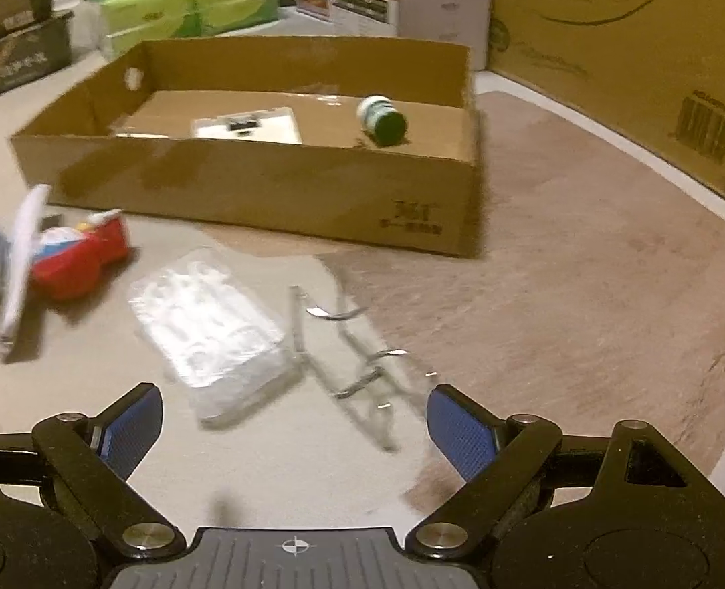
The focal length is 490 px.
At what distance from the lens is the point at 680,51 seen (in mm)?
331

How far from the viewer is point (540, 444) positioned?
0.278 feet

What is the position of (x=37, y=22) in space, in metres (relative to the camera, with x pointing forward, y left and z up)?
(0.531, 0.460, 0.397)

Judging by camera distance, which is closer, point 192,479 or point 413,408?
point 192,479

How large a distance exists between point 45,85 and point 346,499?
2.207ft

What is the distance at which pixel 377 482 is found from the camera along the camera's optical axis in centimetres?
20.5

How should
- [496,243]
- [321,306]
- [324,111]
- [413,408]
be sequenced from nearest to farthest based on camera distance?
[413,408], [321,306], [496,243], [324,111]

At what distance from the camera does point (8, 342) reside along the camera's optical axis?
0.745 feet

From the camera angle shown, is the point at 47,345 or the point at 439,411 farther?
the point at 47,345

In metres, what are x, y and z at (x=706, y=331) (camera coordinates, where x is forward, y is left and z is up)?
(0.257, -0.216, -0.025)

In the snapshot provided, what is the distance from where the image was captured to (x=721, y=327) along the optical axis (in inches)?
10.20

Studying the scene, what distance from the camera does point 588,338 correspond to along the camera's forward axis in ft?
0.849

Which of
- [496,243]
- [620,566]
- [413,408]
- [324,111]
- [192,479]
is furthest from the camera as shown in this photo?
[324,111]

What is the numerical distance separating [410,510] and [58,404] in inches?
7.12

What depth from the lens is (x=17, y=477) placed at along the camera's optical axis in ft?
0.237

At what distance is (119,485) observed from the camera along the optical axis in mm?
65

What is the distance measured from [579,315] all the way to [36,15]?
2.502 feet

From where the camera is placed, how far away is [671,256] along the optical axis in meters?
0.307

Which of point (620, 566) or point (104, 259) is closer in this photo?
point (620, 566)

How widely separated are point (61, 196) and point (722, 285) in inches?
19.36

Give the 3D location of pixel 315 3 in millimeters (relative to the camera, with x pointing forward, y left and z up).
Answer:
(659, 59, 437)

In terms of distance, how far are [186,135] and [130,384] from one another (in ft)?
0.865

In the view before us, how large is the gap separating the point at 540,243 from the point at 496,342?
0.305ft
